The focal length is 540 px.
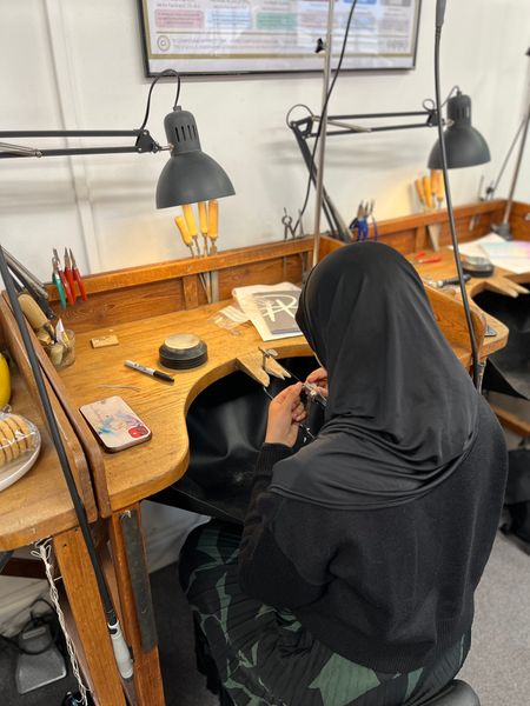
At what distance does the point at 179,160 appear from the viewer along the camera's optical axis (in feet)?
3.63

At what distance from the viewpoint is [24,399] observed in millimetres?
1126

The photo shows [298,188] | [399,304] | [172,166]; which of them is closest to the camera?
[399,304]

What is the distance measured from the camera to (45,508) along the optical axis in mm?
826

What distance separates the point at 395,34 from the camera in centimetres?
170

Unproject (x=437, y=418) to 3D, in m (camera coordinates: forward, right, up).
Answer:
(0.74, 0.23, -0.09)

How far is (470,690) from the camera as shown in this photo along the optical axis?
870 millimetres

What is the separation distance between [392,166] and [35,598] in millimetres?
1804

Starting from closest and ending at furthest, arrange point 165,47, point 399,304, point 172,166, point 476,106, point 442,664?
point 399,304
point 442,664
point 172,166
point 165,47
point 476,106

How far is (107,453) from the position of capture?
37.1 inches

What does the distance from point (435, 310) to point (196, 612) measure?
887 mm

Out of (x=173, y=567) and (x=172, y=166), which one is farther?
(x=173, y=567)

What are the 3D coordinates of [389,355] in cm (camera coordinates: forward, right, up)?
(74, 17, 0)

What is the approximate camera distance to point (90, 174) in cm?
136

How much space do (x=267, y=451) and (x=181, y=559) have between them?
40cm

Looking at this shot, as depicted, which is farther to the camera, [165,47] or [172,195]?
[165,47]

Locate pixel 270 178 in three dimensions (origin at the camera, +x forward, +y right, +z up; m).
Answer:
(1.65, 0.02, 0.53)

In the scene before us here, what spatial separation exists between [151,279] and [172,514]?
0.79 m

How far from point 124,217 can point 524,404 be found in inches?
69.3

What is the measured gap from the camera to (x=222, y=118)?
4.91 feet

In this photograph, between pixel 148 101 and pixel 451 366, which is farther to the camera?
pixel 148 101

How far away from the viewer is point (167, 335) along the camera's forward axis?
1416 mm

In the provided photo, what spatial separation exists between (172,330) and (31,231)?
419 mm
